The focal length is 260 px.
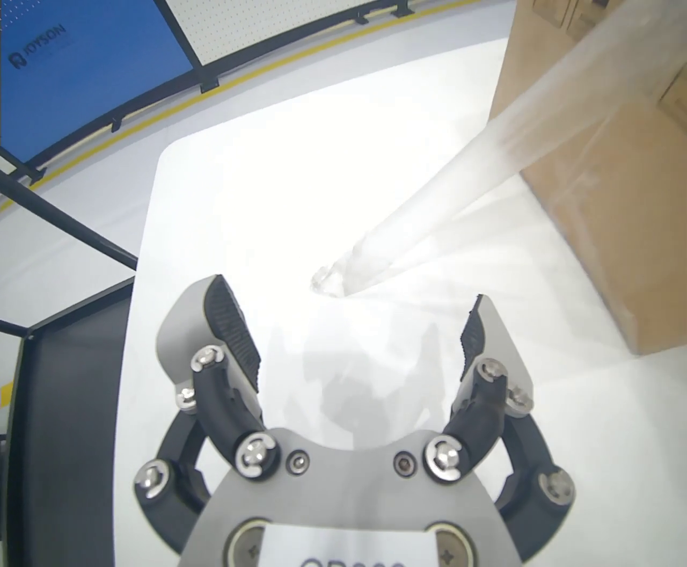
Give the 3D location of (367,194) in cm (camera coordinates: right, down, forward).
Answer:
(1.8, -8.5, 24.1)

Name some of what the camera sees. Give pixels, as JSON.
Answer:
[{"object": "tape strip", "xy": [456, 177]}]

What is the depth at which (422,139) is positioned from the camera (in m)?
0.260

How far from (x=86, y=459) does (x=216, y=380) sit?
1.924 feet

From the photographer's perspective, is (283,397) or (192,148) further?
(192,148)

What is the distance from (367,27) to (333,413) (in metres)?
2.414

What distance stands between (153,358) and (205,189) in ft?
0.613

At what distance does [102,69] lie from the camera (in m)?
1.401

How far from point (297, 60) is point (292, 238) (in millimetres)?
2040

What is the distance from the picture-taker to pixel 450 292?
0.188m

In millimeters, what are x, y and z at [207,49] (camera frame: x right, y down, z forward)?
(-917, -1504, 1538)

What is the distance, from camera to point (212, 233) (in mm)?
255

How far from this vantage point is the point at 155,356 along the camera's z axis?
208mm

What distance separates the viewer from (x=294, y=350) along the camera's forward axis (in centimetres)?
19.1

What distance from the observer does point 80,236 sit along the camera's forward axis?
1.276 feet

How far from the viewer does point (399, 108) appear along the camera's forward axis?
0.288 metres

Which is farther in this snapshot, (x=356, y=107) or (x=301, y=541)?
(x=356, y=107)
